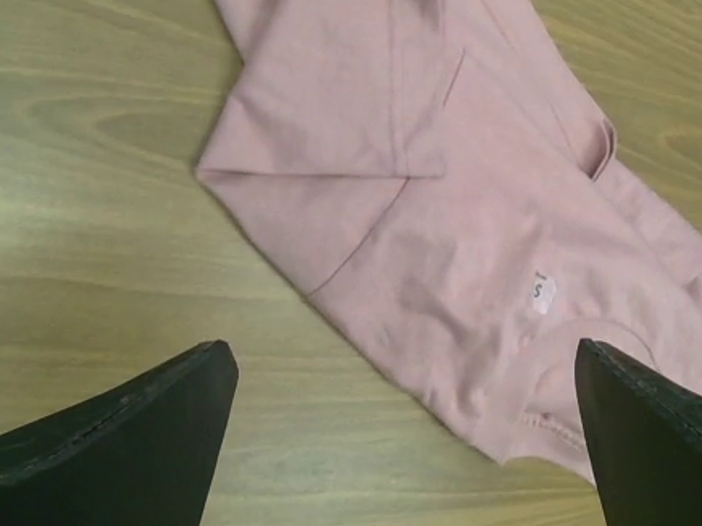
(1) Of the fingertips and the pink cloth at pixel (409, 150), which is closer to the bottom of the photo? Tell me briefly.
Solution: The fingertips are closer to the bottom edge than the pink cloth at pixel (409, 150).
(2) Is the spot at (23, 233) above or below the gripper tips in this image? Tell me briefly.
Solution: In the image, the spot at (23, 233) is above the gripper tips.
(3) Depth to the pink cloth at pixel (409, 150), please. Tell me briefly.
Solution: The camera is 30.2 centimeters from the pink cloth at pixel (409, 150).
